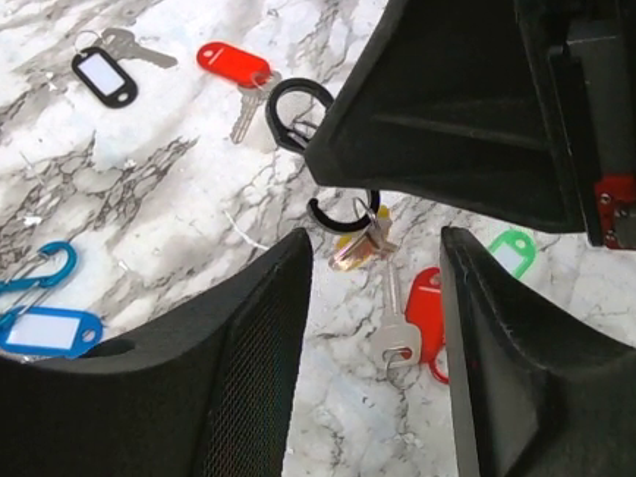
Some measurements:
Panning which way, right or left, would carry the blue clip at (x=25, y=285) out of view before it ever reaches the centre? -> right
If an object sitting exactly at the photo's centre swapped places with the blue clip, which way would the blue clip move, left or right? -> right
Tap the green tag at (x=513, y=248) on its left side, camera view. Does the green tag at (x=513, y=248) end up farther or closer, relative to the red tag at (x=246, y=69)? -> farther
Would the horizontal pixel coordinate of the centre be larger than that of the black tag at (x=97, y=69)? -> yes
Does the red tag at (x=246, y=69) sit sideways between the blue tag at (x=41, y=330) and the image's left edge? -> no
